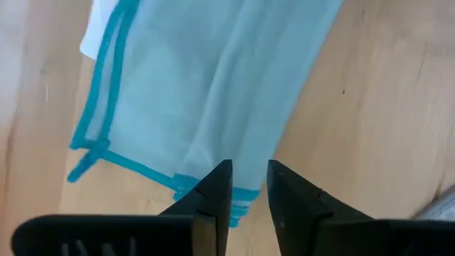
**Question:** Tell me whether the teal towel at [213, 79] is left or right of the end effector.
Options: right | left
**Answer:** left

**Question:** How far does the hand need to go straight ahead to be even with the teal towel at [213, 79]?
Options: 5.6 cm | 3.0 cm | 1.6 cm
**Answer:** 5.6 cm

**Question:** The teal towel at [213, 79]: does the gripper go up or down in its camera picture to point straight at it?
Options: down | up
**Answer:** up

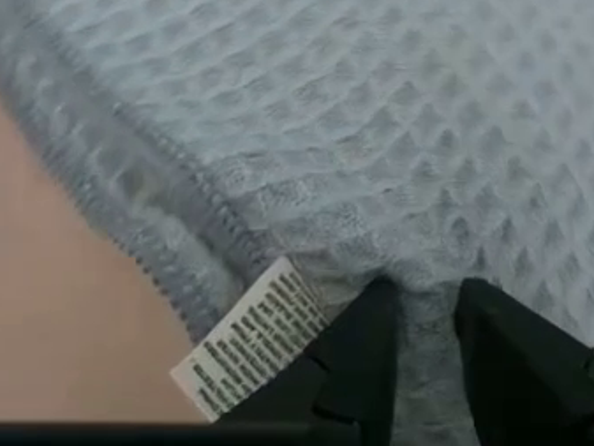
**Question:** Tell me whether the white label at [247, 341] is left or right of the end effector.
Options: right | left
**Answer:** left

